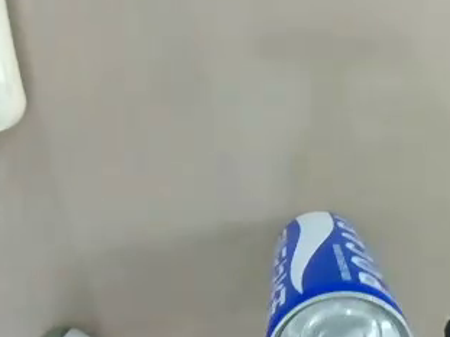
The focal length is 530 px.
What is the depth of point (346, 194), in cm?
29.0
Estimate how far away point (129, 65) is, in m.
0.278
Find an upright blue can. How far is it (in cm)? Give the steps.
Position in the image: (334, 310)
Edge pixels: (268, 320), (405, 320)
Size in the image = 405 - 268 = 137 px
True size ≈ 4.7 cm
Depth = focal length · true size / size in the image = 530 · 4.7 / 137 = 18.2 cm
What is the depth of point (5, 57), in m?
0.267
